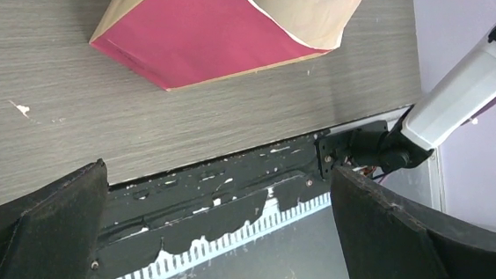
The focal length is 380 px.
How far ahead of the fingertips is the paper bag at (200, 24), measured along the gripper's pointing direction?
Approx. 6.1 inches
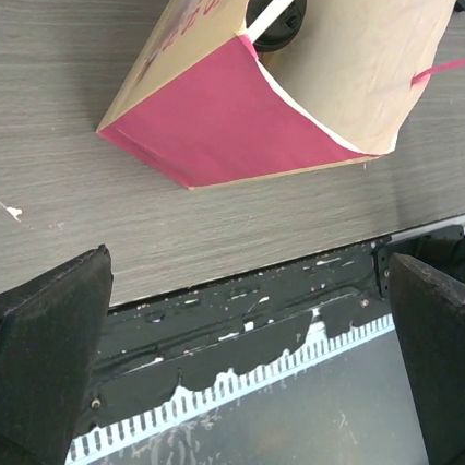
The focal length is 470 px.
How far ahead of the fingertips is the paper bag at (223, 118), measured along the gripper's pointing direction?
Approx. 5.6 inches
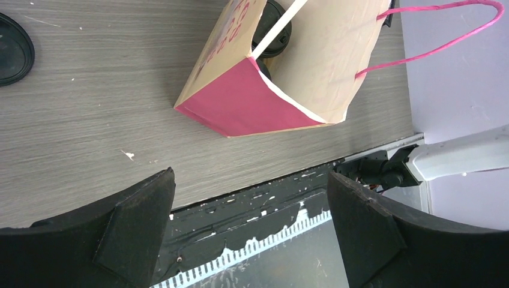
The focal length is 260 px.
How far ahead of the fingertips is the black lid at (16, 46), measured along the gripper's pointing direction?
Approx. 8.6 inches
